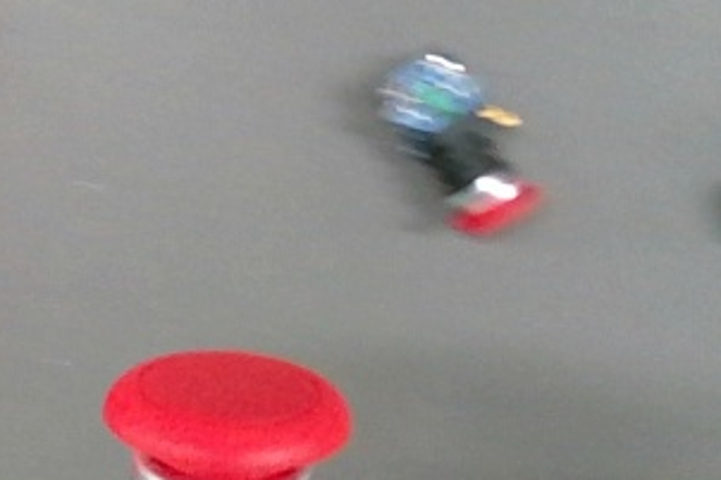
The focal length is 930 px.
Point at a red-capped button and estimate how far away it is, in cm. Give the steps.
Position in the image: (230, 421)
Edges: (108, 422), (349, 422)
Apparent size = 349 − 108 = 241 px
Physical size ≈ 3.9 cm
Distance from the camera = focal length × physical size / apparent size = 930 × 3.9 / 241 = 15.0 cm
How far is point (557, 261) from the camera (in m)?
0.436
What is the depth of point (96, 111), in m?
0.415
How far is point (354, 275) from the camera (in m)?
0.436
